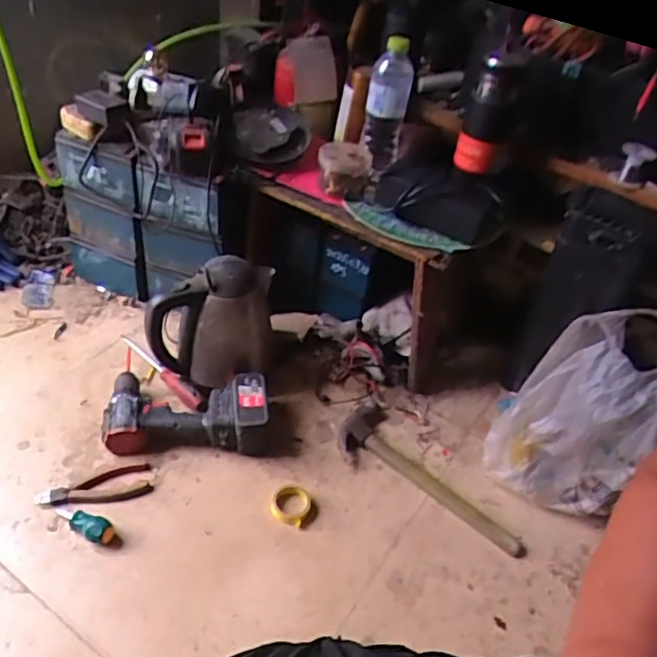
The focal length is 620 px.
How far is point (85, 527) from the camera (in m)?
0.81
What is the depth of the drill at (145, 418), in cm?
95.3
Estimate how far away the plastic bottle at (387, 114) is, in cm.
103.8
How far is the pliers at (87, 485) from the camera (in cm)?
87.1
